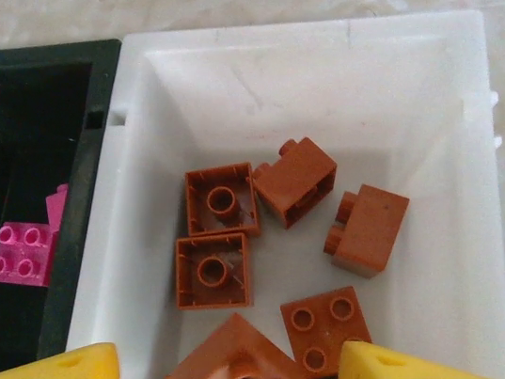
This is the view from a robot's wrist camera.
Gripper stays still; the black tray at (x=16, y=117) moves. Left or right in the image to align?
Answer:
Right
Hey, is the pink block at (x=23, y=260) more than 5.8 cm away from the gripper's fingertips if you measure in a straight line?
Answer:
Yes
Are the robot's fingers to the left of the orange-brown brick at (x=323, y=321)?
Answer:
Yes
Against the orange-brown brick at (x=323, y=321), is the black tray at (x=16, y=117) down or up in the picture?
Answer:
Up
